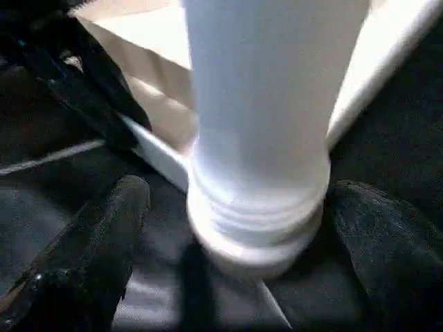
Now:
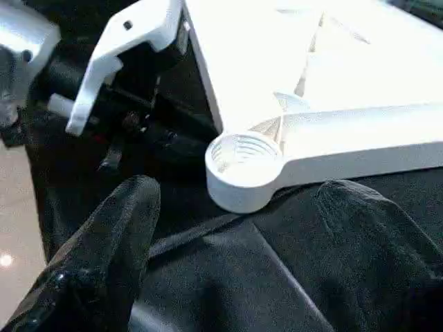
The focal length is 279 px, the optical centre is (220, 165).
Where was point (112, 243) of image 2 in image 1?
on the gripper
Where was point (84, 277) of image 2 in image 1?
on the gripper
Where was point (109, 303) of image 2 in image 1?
on the gripper
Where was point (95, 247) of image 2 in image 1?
on the gripper
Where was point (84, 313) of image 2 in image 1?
on the gripper
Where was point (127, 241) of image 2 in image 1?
on the gripper
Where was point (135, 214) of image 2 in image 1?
on the gripper
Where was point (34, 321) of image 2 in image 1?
on the gripper
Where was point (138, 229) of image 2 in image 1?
on the gripper
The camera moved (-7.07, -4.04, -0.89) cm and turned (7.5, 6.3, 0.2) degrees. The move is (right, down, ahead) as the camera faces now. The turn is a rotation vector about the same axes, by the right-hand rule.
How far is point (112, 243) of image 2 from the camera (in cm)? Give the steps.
In image 1: it moves with the camera, so can't triangulate
Depth by eye ≈ 5.9 cm
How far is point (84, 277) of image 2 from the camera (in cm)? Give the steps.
In image 1: it moves with the camera, so can't triangulate
Depth by eye ≈ 5.1 cm
